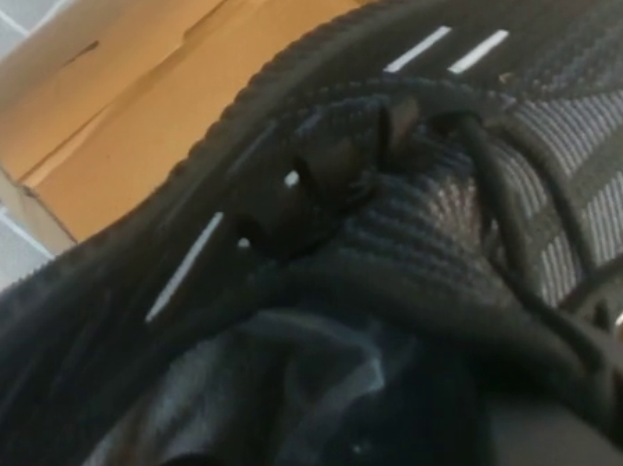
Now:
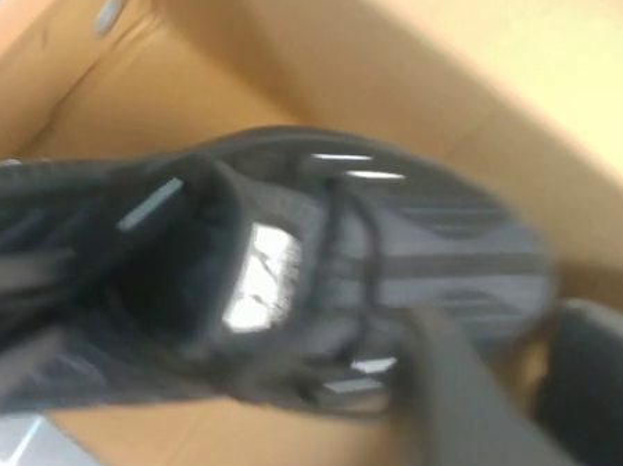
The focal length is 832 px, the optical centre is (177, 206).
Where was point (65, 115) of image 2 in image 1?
[195, 44]
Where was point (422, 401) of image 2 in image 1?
on the gripper
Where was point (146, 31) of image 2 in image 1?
out of view
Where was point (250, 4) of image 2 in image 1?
out of view
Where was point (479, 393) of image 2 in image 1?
on the gripper
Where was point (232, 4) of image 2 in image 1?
out of view
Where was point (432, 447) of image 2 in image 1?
on the gripper
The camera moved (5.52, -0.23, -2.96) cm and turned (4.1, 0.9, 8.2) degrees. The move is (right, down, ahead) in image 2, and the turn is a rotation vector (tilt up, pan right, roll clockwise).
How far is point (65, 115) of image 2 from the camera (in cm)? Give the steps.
In image 1: (195, 44)
Lens distortion: small
With the camera's turn undone = (195, 44) rotated by (-4.1, -0.9, -8.2) degrees = (163, 105)
Disparity in x = 163 - 65 = 98 px
Pixels from centre = 163 - 177 = -14 px
Depth = (focal length * move right - pixels from centre * move ahead) / disparity = (832 * 5.52 - (-14) * (-2.96)) / 98 = (4592.64 - 41.44) / 98 = 4551.2 / 98 = 46.4 cm
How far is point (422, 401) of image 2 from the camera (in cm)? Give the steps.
In image 1: it moves with the camera, so can't triangulate
Estimated depth ≈ 10.8 cm
